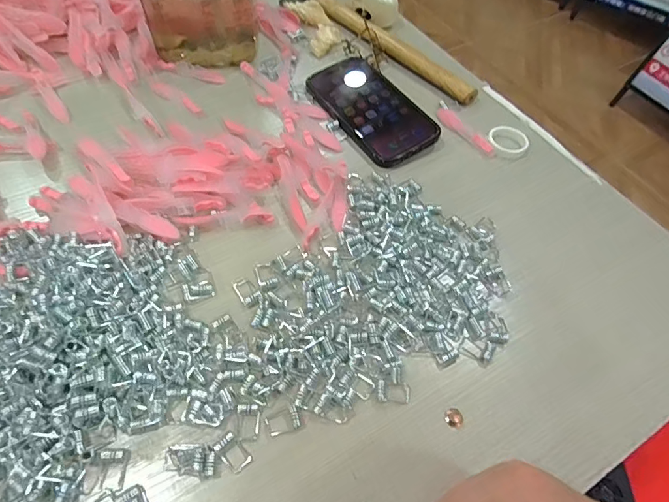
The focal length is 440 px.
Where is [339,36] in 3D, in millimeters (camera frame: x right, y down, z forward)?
(6, -256, 520)

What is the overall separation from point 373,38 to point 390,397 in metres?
0.403

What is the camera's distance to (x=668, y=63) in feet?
5.154

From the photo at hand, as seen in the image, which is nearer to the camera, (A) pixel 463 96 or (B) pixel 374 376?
(B) pixel 374 376

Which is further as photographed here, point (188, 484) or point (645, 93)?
point (645, 93)

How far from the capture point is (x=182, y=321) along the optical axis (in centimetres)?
31.1

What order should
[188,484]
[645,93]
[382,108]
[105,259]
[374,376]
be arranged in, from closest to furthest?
[188,484] < [374,376] < [105,259] < [382,108] < [645,93]

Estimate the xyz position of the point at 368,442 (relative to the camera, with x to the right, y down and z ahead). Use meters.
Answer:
(0.022, 0.122, 0.276)

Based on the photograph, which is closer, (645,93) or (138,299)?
(138,299)

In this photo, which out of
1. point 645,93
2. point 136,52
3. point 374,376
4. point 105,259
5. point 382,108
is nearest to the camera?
point 374,376

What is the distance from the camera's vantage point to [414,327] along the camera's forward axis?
0.315 m

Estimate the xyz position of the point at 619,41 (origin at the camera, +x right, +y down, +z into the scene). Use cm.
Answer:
(129.8, -95.5, 199.4)

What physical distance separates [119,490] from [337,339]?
15.9 centimetres

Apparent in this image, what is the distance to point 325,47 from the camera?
511 millimetres

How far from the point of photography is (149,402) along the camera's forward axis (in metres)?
0.278

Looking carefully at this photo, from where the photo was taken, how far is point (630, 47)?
197.6cm

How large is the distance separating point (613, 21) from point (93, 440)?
2.609 m

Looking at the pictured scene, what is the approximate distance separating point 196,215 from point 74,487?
0.676 feet

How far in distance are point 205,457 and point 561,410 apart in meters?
0.235

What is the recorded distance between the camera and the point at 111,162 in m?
0.383

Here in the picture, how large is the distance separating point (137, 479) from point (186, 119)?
325 millimetres

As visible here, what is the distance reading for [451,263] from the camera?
13.71 inches

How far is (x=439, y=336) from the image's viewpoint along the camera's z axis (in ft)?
1.027
